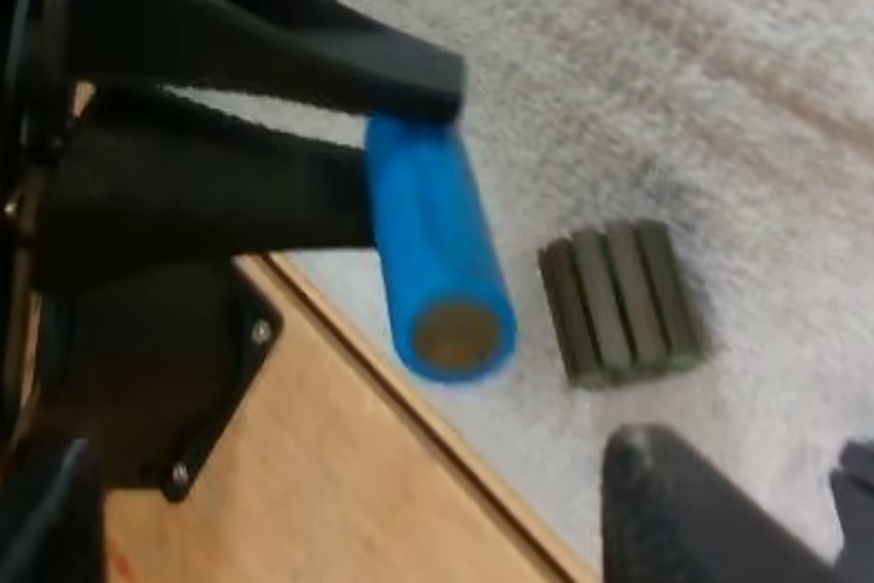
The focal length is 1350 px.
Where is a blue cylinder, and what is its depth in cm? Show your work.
Location: (451, 309)
Endpoints: (380, 256), (489, 236)
Span in pixels = sqrt((489 - 380)**2 + (256 - 236)**2) = 111 px
True span ~ 1.7 cm
Distance = focal length * true span / span in pixels = 1350 * 1.7 / 111 = 20.7 cm
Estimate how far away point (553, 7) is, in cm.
46.0
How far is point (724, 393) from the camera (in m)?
0.39
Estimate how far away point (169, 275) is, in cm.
51.6
